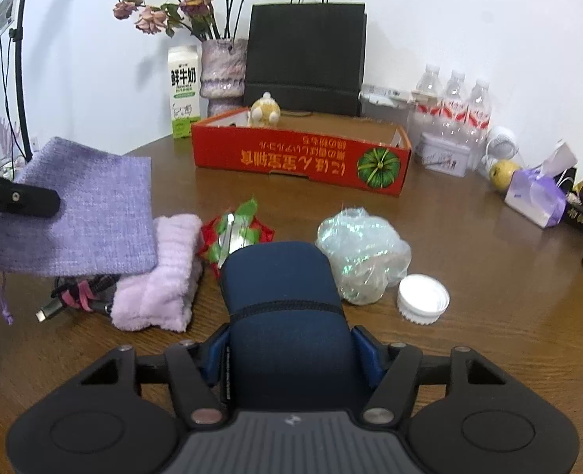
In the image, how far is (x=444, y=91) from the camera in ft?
1.810

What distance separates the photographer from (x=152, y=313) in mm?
164

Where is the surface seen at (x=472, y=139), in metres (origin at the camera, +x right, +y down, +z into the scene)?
(0.410, -0.231, 0.552)

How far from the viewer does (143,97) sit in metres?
0.798

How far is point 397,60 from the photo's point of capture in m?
0.566

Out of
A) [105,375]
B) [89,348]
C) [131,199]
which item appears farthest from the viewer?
[131,199]

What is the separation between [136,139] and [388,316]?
1.006 m

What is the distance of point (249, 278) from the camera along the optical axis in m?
0.148

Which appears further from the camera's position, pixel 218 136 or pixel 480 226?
pixel 218 136

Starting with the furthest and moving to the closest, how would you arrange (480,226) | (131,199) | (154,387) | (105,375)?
(480,226), (131,199), (154,387), (105,375)

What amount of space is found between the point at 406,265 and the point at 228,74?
59.9cm

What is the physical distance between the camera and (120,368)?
2.67 inches

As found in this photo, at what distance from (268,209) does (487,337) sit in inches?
10.18

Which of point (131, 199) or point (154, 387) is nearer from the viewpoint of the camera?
point (154, 387)

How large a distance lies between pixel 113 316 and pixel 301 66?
578 mm

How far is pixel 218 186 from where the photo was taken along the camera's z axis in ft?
1.274

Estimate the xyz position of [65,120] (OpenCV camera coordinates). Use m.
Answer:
(-1.004, -0.545, 0.940)

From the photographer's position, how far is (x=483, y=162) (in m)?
0.575

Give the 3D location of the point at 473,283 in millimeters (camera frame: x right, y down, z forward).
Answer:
(174, 41, 239)

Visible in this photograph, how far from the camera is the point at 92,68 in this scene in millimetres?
779

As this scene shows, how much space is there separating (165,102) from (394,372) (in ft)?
3.129

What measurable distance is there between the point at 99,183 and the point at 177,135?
52.2 cm

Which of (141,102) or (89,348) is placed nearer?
(89,348)
